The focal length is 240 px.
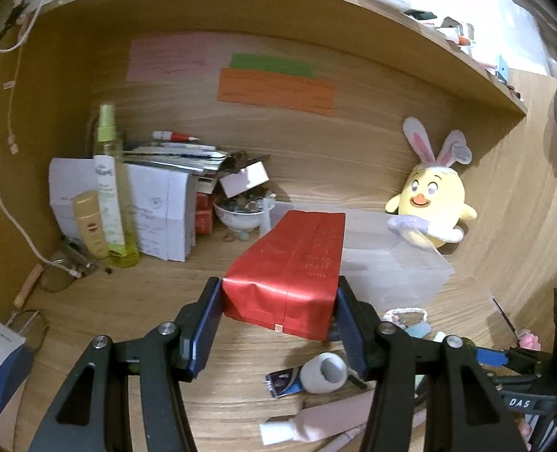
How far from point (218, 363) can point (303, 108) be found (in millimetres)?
413

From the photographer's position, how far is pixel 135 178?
0.842ft

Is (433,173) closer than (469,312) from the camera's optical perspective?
No

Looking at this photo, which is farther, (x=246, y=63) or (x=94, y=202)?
(x=246, y=63)

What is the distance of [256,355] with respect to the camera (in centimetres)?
21.7

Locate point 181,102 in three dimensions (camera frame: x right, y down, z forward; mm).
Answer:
(-169, -215, 353)

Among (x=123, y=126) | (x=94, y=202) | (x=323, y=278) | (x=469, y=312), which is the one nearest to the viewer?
(x=323, y=278)

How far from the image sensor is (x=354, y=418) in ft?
0.49

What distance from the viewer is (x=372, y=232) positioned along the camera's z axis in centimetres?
40.7

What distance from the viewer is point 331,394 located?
177 millimetres

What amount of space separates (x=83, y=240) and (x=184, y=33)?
1.217 feet

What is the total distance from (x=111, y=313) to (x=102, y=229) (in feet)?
0.37

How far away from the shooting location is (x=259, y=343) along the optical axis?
0.23 meters

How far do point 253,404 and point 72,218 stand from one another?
34.3cm

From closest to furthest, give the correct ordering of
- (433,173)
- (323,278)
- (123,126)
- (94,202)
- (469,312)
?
1. (323,278)
2. (94,202)
3. (469,312)
4. (123,126)
5. (433,173)

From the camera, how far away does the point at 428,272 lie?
25.4cm

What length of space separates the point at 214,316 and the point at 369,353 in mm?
64

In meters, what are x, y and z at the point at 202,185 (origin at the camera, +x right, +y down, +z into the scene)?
(-0.110, -0.058, 0.330)

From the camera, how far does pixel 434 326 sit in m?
0.26

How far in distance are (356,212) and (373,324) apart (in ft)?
1.06

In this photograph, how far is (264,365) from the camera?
8.20 inches

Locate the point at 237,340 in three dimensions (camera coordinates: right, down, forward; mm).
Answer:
(-44, 121, 230)

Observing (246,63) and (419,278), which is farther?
(246,63)
